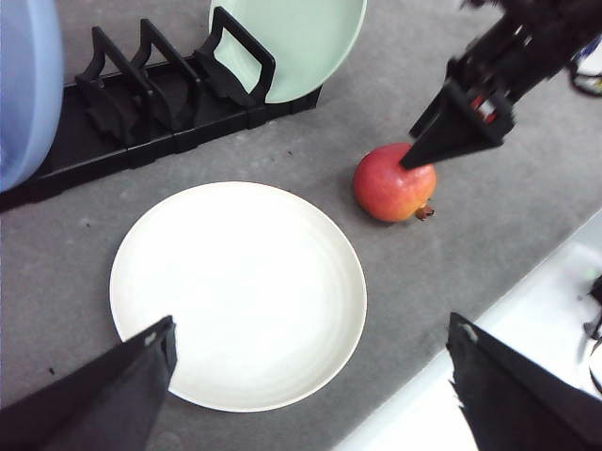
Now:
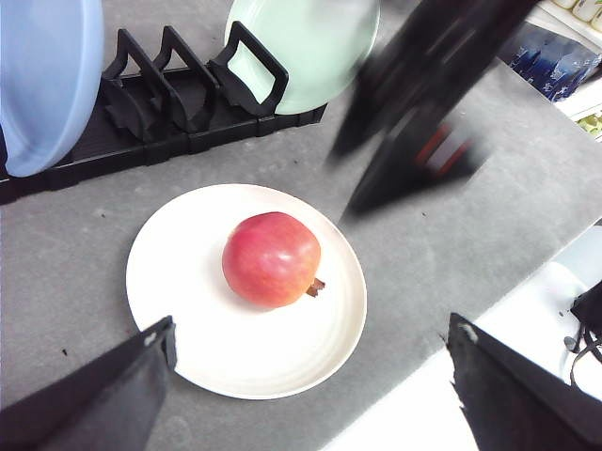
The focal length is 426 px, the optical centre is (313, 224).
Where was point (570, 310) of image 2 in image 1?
[590, 293]
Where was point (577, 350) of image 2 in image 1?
[596, 336]
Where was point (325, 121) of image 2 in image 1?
[321, 106]
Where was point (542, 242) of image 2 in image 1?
[558, 221]
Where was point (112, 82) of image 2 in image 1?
[91, 83]
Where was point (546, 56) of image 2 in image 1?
hidden
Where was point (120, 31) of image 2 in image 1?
[94, 29]
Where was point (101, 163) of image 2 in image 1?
[82, 170]
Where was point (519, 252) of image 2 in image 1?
[533, 233]
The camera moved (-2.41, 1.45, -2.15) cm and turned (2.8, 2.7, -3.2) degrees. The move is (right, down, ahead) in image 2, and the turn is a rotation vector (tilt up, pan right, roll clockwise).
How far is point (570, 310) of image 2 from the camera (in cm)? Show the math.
Match in image 1: (590, 293)
Lens distortion: small
Without the rotation = (590, 293) rotated by (-2.8, -2.7, 3.2) degrees = (560, 327)
Shift in y = 327 - 310 = 17 px
Pixels from centre = 327 - 224 = 103 px
Depth = (focal length · move down - pixels from centre · move ahead) / shift = (426 · 1.45 - 103 · (-2.15)) / 17 = (617.7 - (-221.45)) / 17 = 839.15 / 17 = 49.4 cm
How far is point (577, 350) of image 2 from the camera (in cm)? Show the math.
Match in image 1: (596, 336)
Lens distortion: small
Without the rotation = (596, 336) rotated by (-2.8, -2.7, 3.2) degrees = (565, 370)
Shift in y = 370 - 350 = 20 px
Pixels from centre = 370 - 224 = 146 px
Depth = (focal length · move down - pixels from centre · move ahead) / shift = (426 · 1.45 - 146 · (-2.15)) / 20 = (617.7 - (-313.9)) / 20 = 931.6 / 20 = 46.6 cm
